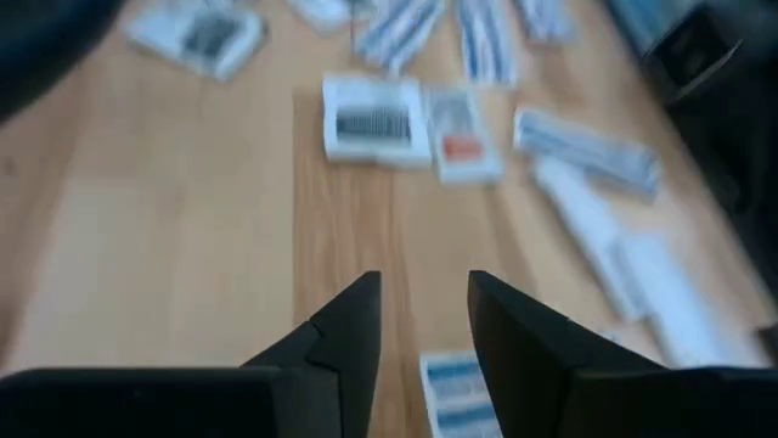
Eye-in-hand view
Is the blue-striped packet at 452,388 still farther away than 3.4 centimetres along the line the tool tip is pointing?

no

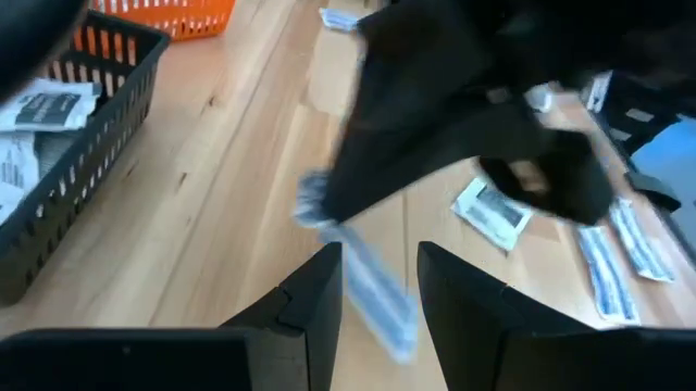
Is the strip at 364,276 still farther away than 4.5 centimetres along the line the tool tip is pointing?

no

